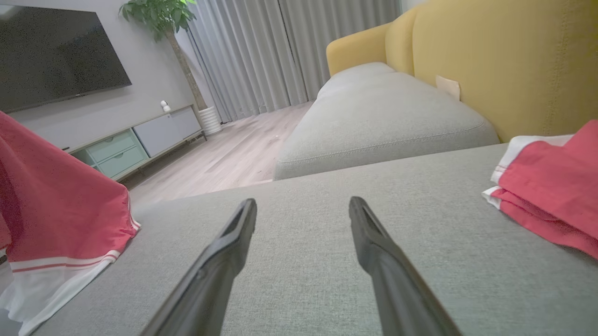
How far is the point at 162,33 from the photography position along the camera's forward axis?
291.7cm

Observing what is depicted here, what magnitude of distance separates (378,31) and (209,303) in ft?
9.52

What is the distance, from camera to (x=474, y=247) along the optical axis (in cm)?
18.4

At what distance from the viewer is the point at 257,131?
2.68 metres

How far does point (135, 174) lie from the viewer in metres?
2.48

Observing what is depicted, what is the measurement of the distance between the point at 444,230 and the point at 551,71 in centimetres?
42.0

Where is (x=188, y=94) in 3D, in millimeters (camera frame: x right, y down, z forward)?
(-1662, -1382, 3404)

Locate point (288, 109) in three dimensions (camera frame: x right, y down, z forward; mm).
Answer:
(-176, -1179, 3491)

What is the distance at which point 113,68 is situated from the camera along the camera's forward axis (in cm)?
226.5

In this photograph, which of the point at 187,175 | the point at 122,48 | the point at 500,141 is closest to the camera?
the point at 500,141

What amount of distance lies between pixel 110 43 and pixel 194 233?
3048mm

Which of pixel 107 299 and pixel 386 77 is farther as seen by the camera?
pixel 386 77

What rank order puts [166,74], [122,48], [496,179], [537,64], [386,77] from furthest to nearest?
[166,74] → [122,48] → [386,77] → [537,64] → [496,179]

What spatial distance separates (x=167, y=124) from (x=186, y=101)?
3.450ft

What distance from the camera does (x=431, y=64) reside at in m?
0.96

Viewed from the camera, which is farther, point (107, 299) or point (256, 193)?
point (256, 193)

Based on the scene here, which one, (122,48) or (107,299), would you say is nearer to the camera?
(107,299)

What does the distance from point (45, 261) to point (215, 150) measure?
2.25 metres

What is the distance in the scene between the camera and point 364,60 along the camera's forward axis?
2.45 metres

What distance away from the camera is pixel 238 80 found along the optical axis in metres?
3.70

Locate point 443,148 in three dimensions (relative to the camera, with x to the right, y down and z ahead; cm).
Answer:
(31.7, -8.6, 50.5)

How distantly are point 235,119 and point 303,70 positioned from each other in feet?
4.71

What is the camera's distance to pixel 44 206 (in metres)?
0.31
